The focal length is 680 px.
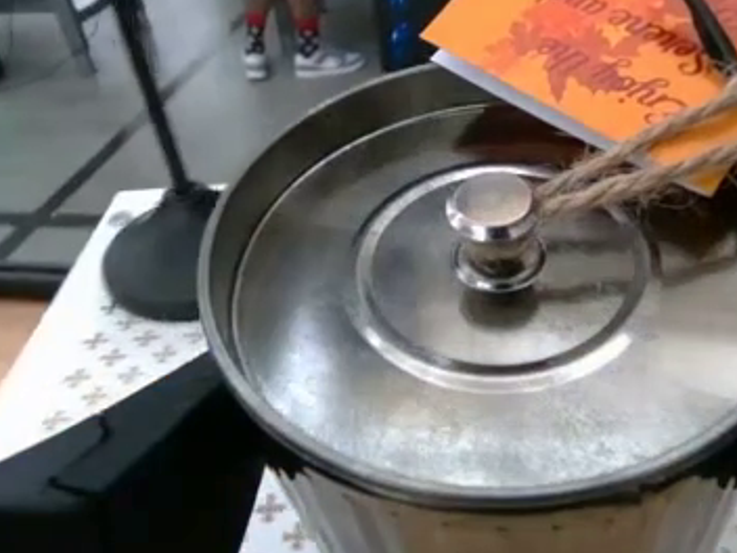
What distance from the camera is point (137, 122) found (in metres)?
2.637

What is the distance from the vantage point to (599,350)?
7.8cm

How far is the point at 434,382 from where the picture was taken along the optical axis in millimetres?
79

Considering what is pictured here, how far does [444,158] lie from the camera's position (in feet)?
0.351

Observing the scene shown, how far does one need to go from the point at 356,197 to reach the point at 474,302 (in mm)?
29

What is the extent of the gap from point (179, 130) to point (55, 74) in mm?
939

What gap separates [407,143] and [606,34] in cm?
3.5

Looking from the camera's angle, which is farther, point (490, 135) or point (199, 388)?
point (490, 135)

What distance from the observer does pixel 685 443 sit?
6.4 cm

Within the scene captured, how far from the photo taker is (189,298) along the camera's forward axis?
0.771 ft

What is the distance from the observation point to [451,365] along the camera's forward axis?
0.261ft

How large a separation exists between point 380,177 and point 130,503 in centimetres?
5.9

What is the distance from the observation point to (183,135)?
8.293 feet

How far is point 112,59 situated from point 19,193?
3.700ft

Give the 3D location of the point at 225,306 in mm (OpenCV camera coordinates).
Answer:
(-18, 4, 92)

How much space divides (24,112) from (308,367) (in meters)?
3.118

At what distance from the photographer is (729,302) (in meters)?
0.079

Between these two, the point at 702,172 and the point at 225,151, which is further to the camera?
the point at 225,151

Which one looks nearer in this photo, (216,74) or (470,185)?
(470,185)

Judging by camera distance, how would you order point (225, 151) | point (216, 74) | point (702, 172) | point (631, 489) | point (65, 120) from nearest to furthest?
point (631, 489) < point (702, 172) < point (225, 151) < point (65, 120) < point (216, 74)

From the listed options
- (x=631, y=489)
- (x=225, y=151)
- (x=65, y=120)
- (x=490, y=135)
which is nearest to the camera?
(x=631, y=489)

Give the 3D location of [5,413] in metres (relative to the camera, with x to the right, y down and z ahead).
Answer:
(-0.107, 0.040, 0.216)

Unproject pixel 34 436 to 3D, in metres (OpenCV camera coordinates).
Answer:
(-0.094, 0.045, 0.208)
